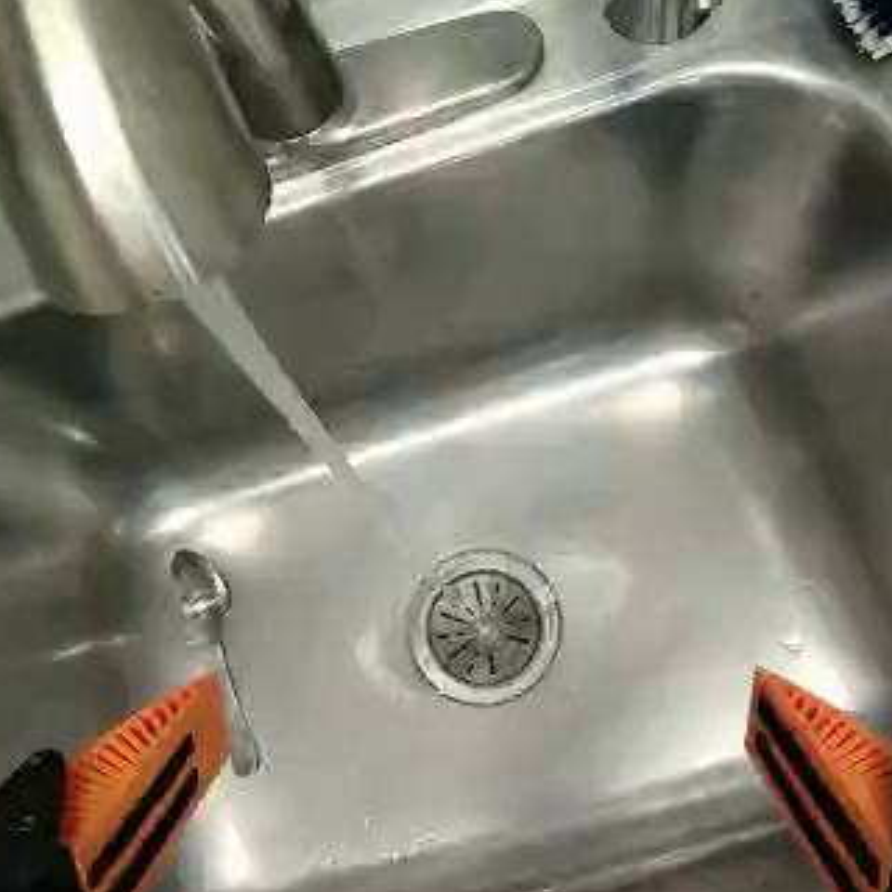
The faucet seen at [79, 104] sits 4.4in from the camera.
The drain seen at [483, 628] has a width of 4.4in.
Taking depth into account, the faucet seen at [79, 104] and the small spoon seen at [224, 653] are 17.4in apart.
